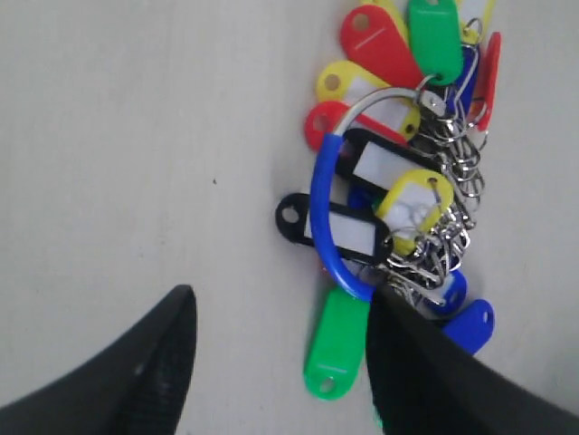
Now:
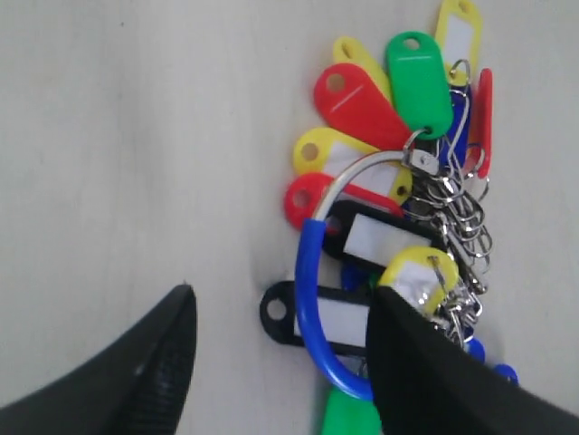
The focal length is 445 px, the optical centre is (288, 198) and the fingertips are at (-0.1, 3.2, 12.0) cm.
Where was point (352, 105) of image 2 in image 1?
[373, 45]
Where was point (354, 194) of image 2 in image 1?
[367, 125]
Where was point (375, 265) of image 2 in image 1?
[380, 188]
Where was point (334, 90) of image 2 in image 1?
[359, 29]
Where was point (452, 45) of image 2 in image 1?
[468, 8]
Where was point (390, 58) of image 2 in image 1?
[411, 10]
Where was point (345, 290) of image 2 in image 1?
[352, 208]
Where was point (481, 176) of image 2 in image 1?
[481, 129]
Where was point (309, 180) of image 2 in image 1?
[329, 107]
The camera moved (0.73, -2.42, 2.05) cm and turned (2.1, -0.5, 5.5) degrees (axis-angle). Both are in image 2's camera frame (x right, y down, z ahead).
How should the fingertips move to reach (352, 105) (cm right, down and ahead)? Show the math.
Match in image 1: (373, 45)
Lens distortion: small
With the camera's turn undone = (373, 45) rotated by (-2.1, 0.5, -5.5) degrees = (362, 55)
Disparity in y = 55 - 105 = -50 px
Pixels from centre = 55 - 198 = -143 px
Depth = (focal length · move down - pixels from centre · move ahead) / disparity = (445 · (-2.42) - (-143) · 2.05) / (-50) = (-1076.9 - (-293.15)) / (-50) = -783.75 / (-50) = 15.7 cm
Right of the camera = (x - centre x) · depth / focal length = (352 - 288) · 15.7 / 445 = 2.3 cm
Down from the camera = (y - centre y) · depth / focal length = (105 - 198) · 15.7 / 445 = -3.3 cm
From the fingertips = (right, down, depth) - fingertips = (2.3, -3.3, 15.7) - (-0.1, 3.2, 12.0) = (2.4, -6.5, 3.7) cm
Would closing now pinch that exact spot? no
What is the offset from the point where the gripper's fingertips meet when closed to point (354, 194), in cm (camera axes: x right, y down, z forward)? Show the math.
Match in image 1: (367, 125)
Lens distortion: small
With the camera's turn undone = (367, 125) rotated by (-2.1, 0.5, -5.5) degrees = (364, 134)
Disparity in y = 134 - 194 = -60 px
Pixels from centre = 134 - 198 = -64 px
Depth = (focal length · move down - pixels from centre · move ahead) / disparity = (445 · (-2.42) - (-64) · 2.05) / (-60) = (-1076.9 - (-131.2)) / (-60) = -945.7 / (-60) = 15.8 cm
Right of the camera = (x - centre x) · depth / focal length = (354 - 288) · 15.8 / 445 = 2.3 cm
Down from the camera = (y - centre y) · depth / focal length = (194 - 198) · 15.8 / 445 = -0.1 cm
From the fingertips = (right, down, depth) - fingertips = (2.3, -0.1, 15.8) - (-0.1, 3.2, 12.0) = (2.4, -3.3, 3.8) cm
Would closing now pinch that exact spot? no
